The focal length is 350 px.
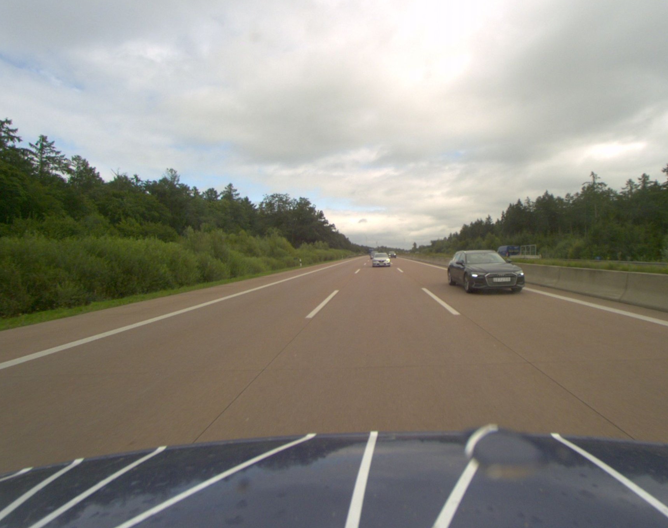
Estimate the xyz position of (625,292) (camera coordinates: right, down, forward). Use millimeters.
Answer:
(7732, 753, 8486)

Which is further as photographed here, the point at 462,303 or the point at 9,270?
the point at 9,270

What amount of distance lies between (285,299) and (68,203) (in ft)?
293

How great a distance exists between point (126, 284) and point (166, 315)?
9507mm

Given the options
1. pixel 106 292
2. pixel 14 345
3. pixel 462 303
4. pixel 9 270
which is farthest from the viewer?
pixel 106 292

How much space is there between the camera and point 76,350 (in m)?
7.44

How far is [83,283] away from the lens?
16333mm

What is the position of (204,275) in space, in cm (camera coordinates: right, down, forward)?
(-970, 84, 2870)

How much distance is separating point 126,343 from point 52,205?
270 feet

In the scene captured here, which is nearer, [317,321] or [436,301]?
[317,321]

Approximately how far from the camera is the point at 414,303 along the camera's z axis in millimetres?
10938

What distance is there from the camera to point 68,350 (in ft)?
24.1

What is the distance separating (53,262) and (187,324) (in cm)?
1071

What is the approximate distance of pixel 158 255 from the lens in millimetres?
22149

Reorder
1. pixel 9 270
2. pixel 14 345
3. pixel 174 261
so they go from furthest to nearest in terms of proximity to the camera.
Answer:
pixel 174 261
pixel 9 270
pixel 14 345

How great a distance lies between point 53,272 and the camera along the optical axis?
51.4 ft

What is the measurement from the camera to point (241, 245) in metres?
53.9

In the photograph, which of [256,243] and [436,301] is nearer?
[436,301]

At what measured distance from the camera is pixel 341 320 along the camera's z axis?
29.0ft

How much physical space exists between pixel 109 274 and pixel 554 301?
18817 millimetres

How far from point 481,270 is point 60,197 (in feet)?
293

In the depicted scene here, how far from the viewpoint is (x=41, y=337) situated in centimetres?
866

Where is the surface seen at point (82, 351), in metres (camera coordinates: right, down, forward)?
(-4.57, 1.60, 7.20)
